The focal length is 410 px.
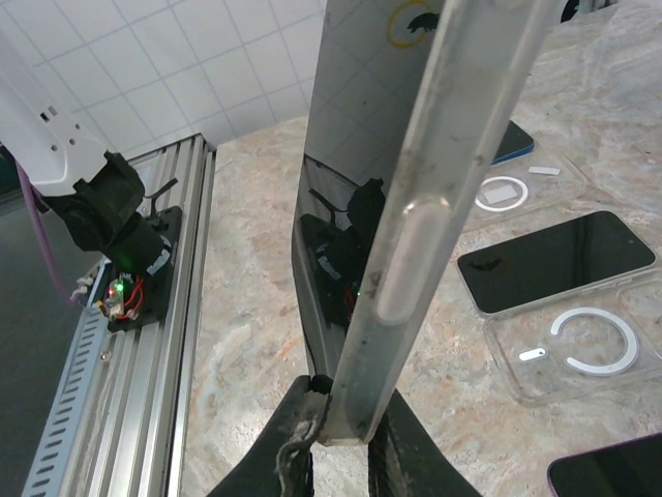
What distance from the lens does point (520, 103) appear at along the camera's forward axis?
1.734 ft

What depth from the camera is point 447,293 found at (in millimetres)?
368

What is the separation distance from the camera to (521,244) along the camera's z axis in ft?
1.209

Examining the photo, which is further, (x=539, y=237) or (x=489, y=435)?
(x=539, y=237)

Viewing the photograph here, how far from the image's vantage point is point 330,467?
0.296 m

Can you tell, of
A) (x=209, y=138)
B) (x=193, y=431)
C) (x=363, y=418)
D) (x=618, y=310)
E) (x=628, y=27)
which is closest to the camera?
(x=363, y=418)

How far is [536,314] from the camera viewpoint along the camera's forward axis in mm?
329

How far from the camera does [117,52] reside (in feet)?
2.049

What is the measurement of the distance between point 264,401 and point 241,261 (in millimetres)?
181

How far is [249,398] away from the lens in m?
0.353

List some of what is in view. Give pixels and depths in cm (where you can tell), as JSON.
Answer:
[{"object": "ringed clear case", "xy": [579, 347]}, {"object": "black phone", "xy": [559, 259], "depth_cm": 34.7}]

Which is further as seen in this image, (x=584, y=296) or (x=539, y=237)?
(x=539, y=237)

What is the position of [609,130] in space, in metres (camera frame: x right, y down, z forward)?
(0.307, -0.132, 0.447)

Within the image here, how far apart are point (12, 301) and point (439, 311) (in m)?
0.576

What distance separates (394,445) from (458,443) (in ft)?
0.840

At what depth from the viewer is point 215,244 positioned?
1.678 ft

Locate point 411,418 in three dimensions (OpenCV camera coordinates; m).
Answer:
(0.013, 0.030, 0.071)

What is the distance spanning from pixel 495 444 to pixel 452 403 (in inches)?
1.55
